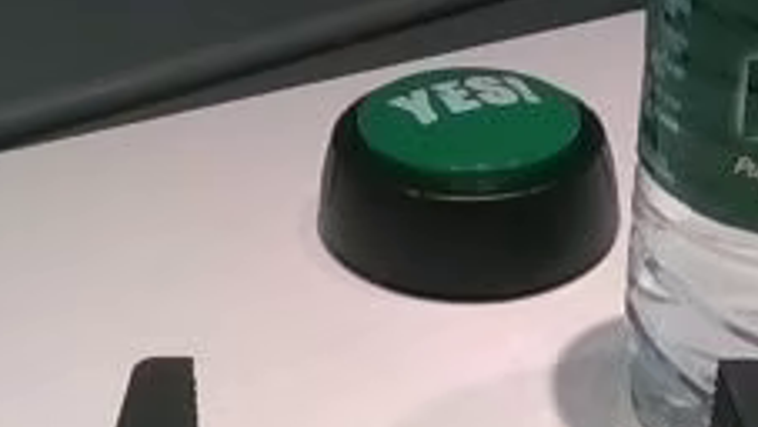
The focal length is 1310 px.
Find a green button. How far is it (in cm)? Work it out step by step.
Position in the image: (459, 128)
Edge pixels: (362, 131), (579, 131)
Size in pixels = 579 − 362 = 217 px
Real size ≈ 5.9 cm
Depth = focal length × real size / size in pixels = 1310 × 5.9 / 217 = 35.6 cm
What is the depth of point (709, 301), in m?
0.263
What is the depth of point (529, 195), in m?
0.342
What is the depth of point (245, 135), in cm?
43.7
